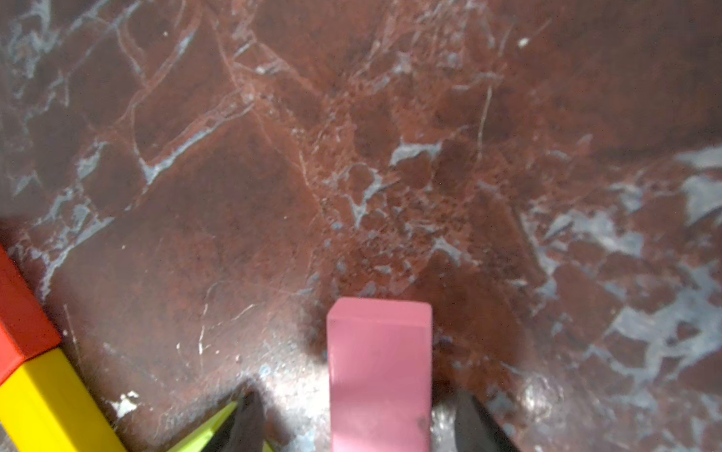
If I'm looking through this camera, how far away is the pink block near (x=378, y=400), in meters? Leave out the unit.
0.094

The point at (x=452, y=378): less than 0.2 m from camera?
Yes.

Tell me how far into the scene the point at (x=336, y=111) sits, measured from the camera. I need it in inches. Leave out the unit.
3.9

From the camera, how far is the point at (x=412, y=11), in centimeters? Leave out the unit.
9.0

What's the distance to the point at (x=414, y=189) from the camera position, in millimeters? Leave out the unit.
97

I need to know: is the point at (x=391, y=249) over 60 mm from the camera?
Yes.

